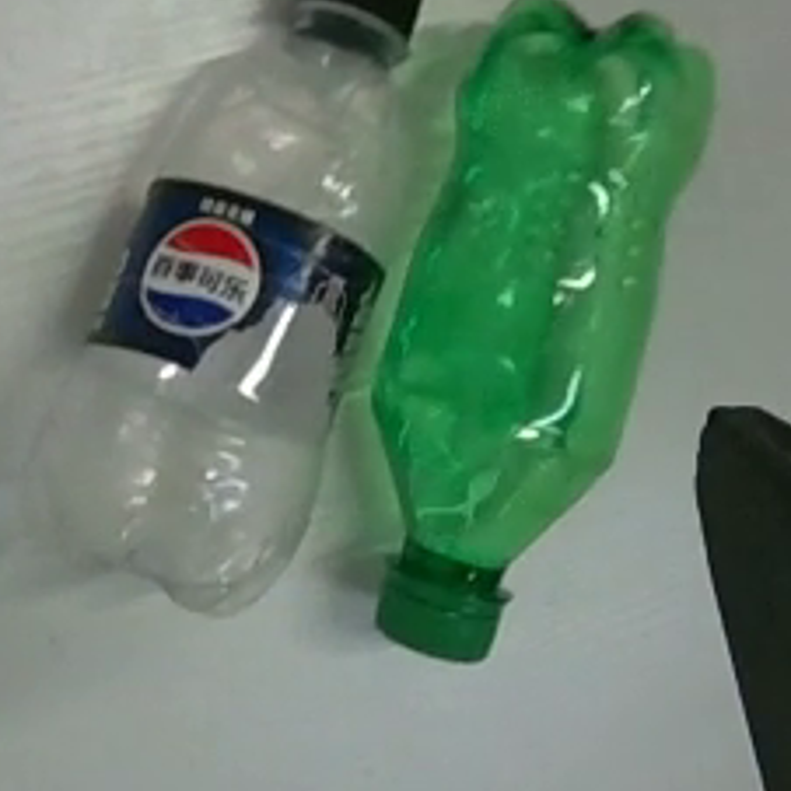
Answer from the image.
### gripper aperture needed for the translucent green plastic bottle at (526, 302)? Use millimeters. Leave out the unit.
59

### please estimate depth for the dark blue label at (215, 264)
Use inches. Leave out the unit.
11.2

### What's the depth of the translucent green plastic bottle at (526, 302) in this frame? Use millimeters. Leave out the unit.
316

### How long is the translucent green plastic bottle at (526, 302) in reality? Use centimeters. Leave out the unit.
15.1

